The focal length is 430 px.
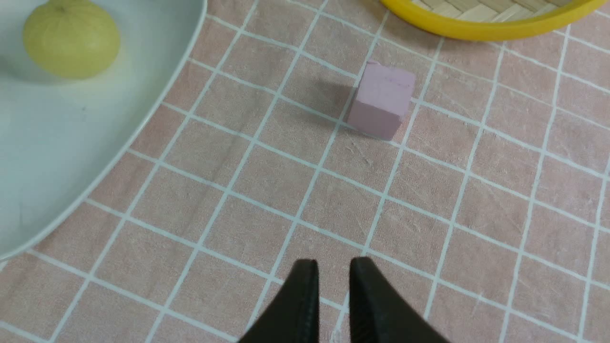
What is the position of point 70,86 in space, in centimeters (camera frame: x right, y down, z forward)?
(-16.3, -6.2, 29.1)

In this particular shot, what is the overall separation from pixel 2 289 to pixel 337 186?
0.21 metres

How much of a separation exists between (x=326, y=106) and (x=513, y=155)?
13.9 centimetres

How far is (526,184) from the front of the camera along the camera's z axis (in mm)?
305

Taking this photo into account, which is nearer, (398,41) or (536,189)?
(536,189)

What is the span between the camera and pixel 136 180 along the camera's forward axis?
0.28m

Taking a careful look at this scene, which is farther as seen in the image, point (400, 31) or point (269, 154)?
point (400, 31)

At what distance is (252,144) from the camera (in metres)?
0.29

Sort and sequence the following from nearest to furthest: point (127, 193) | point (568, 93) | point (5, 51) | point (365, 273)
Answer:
point (365, 273), point (127, 193), point (5, 51), point (568, 93)

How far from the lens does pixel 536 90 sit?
336 mm

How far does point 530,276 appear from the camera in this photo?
281 millimetres

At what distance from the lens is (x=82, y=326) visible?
0.24 meters

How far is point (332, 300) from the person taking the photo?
26.2 centimetres

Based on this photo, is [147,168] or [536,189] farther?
[536,189]

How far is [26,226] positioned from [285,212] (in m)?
0.15

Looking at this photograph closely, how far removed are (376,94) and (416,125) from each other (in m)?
0.05

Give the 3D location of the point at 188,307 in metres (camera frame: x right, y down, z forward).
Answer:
(-0.074, 0.074, 0.253)

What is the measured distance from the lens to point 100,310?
248 mm

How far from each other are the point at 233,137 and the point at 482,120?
181mm

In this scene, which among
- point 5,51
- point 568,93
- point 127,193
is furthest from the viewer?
point 568,93

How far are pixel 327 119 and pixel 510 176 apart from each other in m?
0.14

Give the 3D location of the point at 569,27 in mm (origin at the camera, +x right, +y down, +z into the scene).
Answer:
(216, -129, 366)

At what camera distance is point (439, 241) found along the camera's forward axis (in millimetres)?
283
